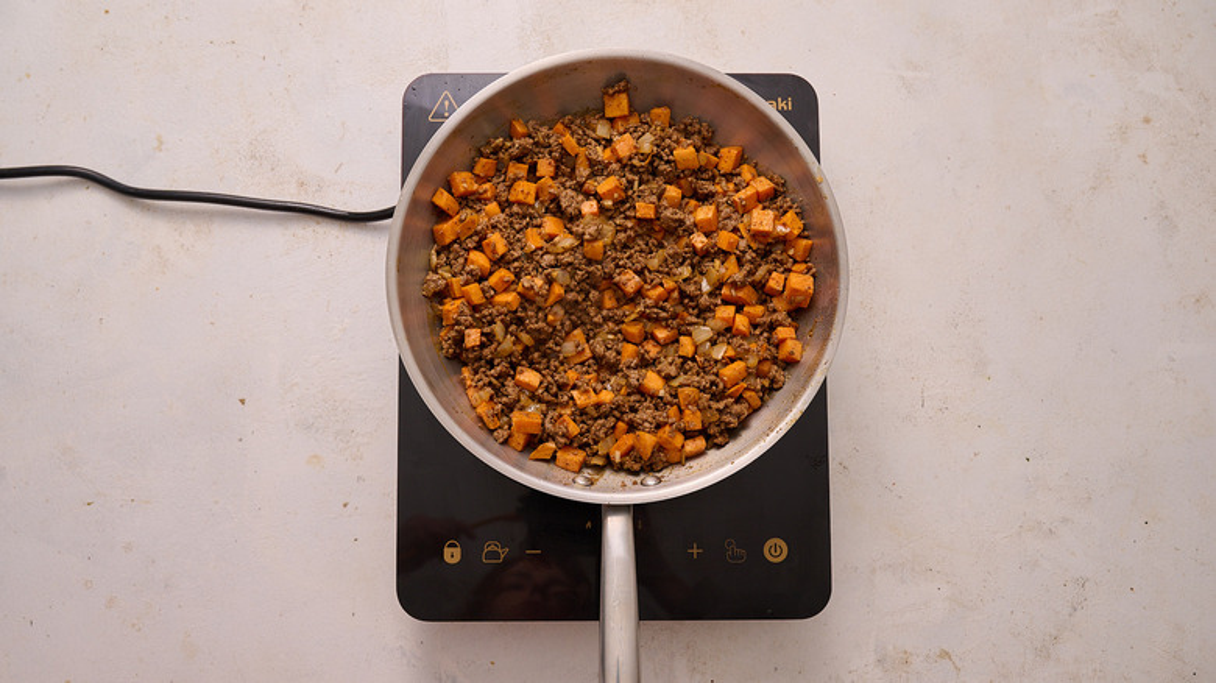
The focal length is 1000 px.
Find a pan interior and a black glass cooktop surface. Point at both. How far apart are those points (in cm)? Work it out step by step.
Pan interior: at (572, 97), depth: about 61.5 cm
Black glass cooktop surface: at (562, 537), depth: about 65.8 cm
Difference in the image plane: about 28.0 cm
Depth difference = 65.8 - 61.5 = 4.3 cm
Straight-line distance = sqrt(difference in the image plane^2 + depth difference^2) = sqrt(28.0^2 + 4.3^2) = 28.3 cm
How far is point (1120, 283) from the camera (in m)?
0.737
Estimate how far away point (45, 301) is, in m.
0.720
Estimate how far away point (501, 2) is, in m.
0.730
